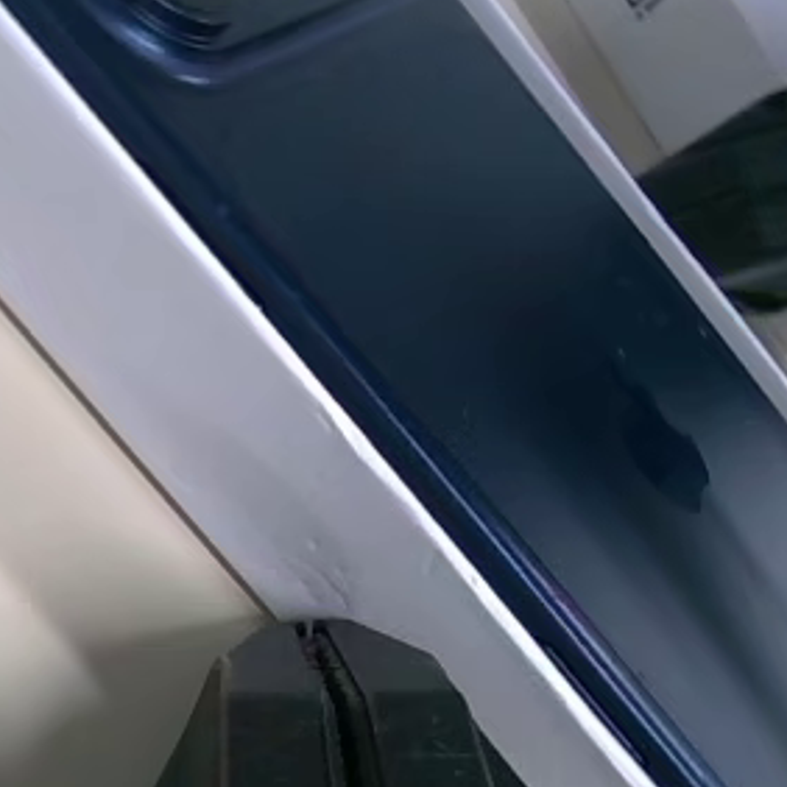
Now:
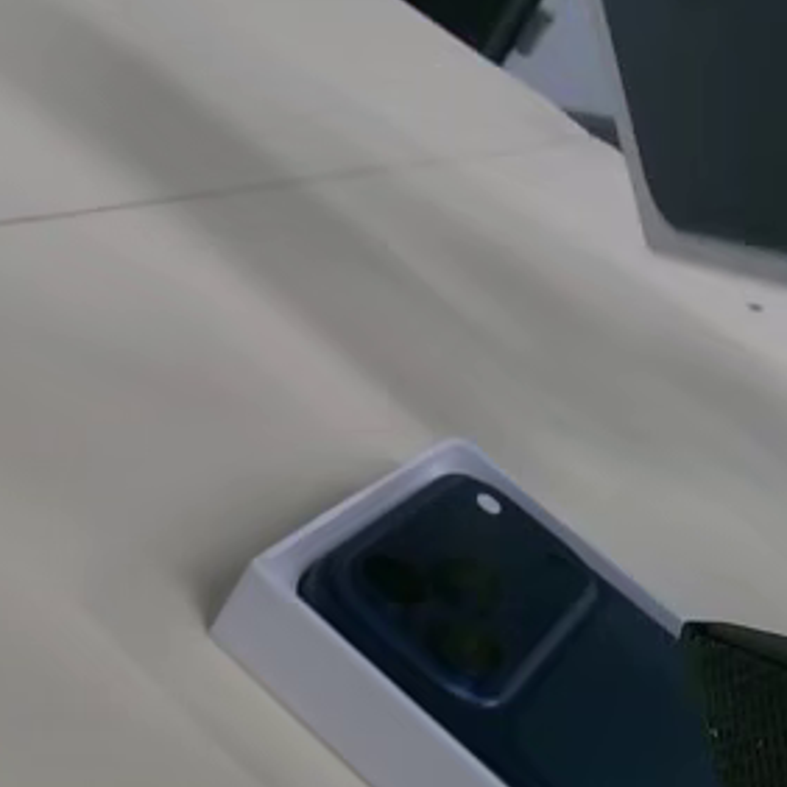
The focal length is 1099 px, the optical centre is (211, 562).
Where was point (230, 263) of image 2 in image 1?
out of view
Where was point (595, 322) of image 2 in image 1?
out of view
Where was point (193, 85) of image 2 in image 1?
out of view
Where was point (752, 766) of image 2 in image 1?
on the gripper
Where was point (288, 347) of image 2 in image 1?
out of view
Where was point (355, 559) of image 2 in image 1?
out of view
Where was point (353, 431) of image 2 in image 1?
out of view
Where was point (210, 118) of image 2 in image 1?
out of view
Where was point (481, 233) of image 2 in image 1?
out of view
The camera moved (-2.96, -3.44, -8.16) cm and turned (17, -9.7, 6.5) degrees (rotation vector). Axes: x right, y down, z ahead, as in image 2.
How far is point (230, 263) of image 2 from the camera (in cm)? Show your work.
In image 1: out of view, so can't triangulate
Estimated depth ~ 32.9 cm
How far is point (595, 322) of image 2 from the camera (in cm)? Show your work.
In image 1: out of view, so can't triangulate
Estimated depth ~ 42.3 cm
